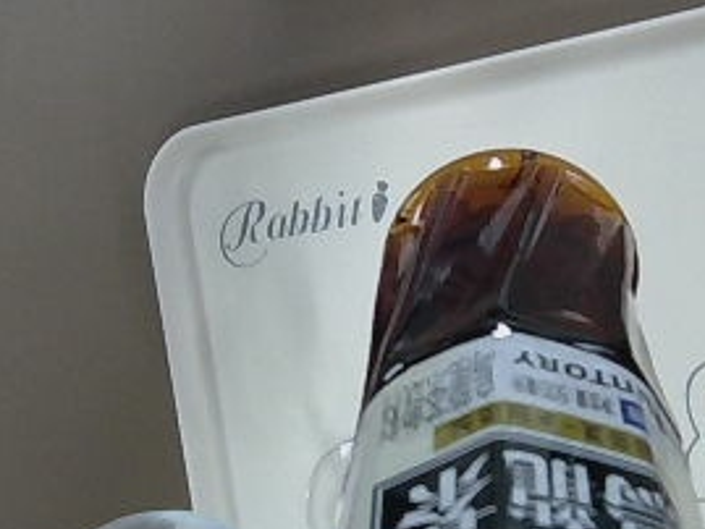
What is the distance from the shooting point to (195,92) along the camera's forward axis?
1.764ft

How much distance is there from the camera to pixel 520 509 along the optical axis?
0.156 metres

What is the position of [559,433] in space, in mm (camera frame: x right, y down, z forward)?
(29, 24, 168)

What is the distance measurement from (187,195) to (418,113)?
4.70 inches

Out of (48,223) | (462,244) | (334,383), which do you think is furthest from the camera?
(48,223)

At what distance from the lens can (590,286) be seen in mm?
195

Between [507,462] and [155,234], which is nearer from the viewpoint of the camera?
[507,462]

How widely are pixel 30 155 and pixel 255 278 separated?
0.458 ft

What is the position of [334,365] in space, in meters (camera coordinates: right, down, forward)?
(-0.008, 0.043, 0.512)

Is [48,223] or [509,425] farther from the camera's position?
[48,223]

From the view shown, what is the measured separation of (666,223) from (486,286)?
0.260m

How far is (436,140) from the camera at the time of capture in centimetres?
47.9

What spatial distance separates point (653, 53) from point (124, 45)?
24.5 cm

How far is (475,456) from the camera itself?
6.52 inches

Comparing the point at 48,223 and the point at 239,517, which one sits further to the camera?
the point at 48,223

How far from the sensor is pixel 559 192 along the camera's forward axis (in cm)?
20.7

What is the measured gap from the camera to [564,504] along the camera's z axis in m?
0.156

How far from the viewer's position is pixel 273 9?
513 mm

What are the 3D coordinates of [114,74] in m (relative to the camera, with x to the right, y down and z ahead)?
(-0.108, -0.086, 0.560)

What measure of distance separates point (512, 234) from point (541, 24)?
27.2cm

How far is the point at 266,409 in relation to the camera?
1.745ft

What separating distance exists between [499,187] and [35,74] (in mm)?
420

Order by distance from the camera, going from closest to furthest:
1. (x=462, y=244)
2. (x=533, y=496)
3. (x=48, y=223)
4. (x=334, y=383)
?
(x=533, y=496)
(x=462, y=244)
(x=334, y=383)
(x=48, y=223)
